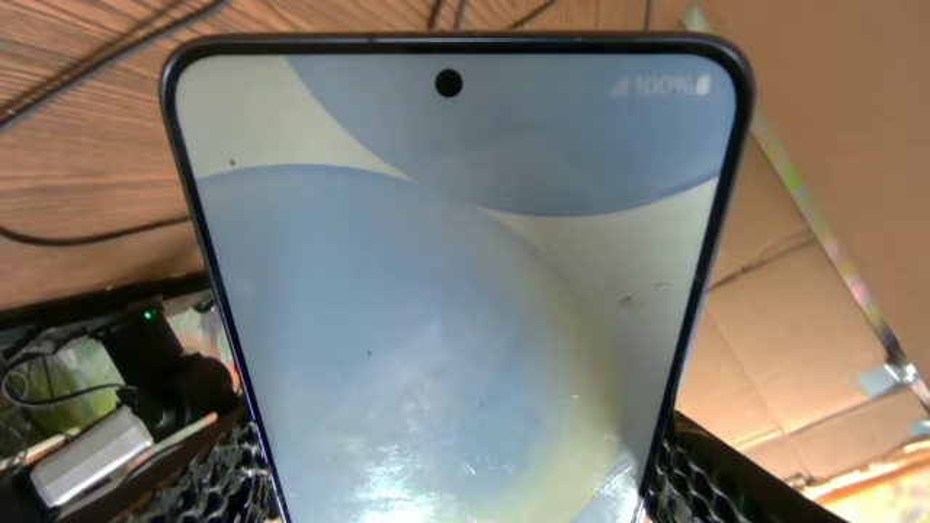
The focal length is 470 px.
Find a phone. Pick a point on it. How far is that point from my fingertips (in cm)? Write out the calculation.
Where the fingertips would meet: pixel (461, 429), depth ≈ 9.5 cm
Phone: pixel (457, 189), depth ≈ 6.3 cm
Ahead = object depth − fingertip depth = 6.3 − 9.5 = -3.2 cm
Right of the fingertips ≈ 0.0 cm
Down from the fingertips ≈ -4.3 cm
Total distance = √(ahead² + right² + down²) = √((-3.2)² + 0.0² + (-4.3)²) = 5.4 cm
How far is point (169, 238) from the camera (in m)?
0.456
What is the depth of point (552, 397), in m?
0.080
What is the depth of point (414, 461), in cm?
8.8
